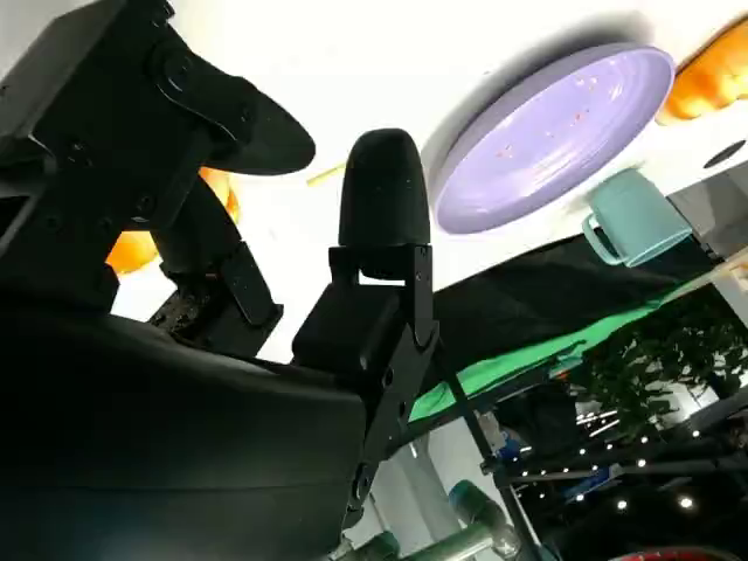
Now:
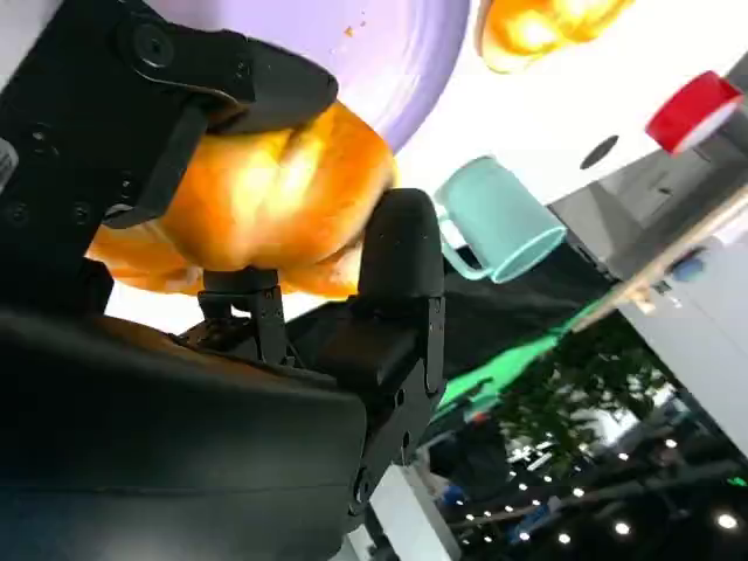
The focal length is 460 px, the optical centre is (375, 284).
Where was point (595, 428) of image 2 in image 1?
[669, 401]
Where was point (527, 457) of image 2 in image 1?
[590, 423]
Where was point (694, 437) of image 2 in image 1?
out of view
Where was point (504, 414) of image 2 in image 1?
[576, 377]
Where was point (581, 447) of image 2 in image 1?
[651, 418]
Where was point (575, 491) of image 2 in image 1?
[639, 461]
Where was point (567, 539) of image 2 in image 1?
[624, 505]
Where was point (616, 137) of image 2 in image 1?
[742, 142]
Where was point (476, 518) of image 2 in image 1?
[531, 475]
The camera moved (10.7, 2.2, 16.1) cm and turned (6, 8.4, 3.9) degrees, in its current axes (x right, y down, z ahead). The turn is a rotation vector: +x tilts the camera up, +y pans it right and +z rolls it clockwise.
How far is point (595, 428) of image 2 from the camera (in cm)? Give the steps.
Same point in image 1: (669, 401)
Lens distortion: small
With the camera's turn undone = (669, 401) rotated by (-6, -8.4, -3.9) degrees = (597, 425)
Shift in y = 425 - 428 = -3 px, too small to triangulate
Depth ~ 394.7 cm
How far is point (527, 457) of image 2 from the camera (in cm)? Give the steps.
Same point in image 1: (590, 423)
Lens distortion: small
With the camera's turn undone = (590, 423) rotated by (-6, -8.4, -3.9) degrees = (529, 455)
Shift in x = 529 - 527 = 2 px, too small to triangulate
Depth ~ 411.5 cm
